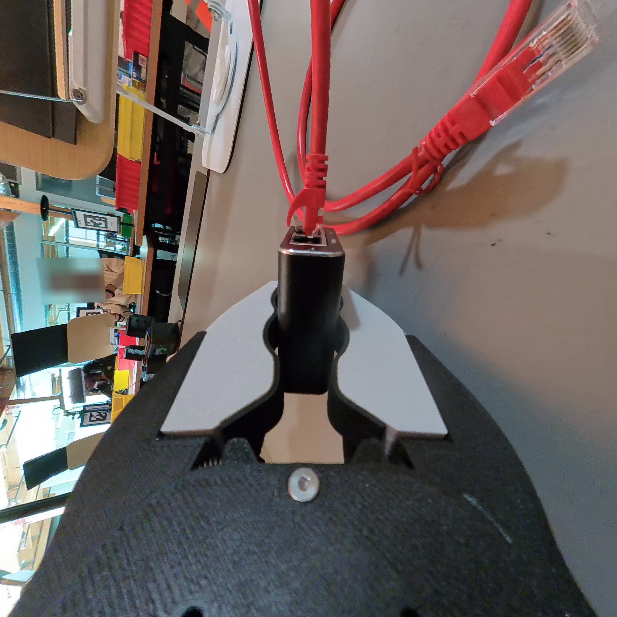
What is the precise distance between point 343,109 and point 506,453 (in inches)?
7.22

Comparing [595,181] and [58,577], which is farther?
[595,181]

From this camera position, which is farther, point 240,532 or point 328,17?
point 328,17

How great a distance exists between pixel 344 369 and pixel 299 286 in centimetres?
3.0

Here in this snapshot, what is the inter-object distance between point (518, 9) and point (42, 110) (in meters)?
0.35

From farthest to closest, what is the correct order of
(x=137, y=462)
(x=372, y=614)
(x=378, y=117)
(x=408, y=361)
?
1. (x=378, y=117)
2. (x=408, y=361)
3. (x=137, y=462)
4. (x=372, y=614)

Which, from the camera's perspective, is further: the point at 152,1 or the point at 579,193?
the point at 152,1

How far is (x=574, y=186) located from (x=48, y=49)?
377 millimetres

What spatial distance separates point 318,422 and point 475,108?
15.9 cm

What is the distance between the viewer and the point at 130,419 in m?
0.07

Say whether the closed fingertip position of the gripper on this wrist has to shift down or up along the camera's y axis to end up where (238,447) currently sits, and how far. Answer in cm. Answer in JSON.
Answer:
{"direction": "down", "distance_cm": 4.1}

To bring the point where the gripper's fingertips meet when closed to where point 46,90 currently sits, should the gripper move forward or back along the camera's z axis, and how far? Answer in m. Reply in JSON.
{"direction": "forward", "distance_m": 0.085}

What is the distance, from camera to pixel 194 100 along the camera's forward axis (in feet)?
5.14

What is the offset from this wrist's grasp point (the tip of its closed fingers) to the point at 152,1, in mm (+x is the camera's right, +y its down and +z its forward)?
(-663, -1295, 957)

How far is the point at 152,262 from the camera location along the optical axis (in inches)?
67.65

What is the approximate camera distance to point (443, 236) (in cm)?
10.3

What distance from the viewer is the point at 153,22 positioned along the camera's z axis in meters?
1.12

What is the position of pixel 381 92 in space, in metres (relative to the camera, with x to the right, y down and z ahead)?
(0.038, -0.111, 0.133)

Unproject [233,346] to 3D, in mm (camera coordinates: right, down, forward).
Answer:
(-26, 13, 89)

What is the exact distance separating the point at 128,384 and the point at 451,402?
113.30 inches

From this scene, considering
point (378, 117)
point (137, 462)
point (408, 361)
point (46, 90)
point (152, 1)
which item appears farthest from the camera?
point (152, 1)

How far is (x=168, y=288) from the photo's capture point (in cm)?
170.7

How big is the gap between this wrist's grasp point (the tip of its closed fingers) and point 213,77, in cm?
48.6

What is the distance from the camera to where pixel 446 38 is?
10.6 cm

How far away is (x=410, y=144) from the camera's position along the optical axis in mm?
117

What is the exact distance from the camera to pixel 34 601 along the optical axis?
40 millimetres

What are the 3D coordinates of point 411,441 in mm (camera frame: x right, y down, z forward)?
(25, 32, 62)
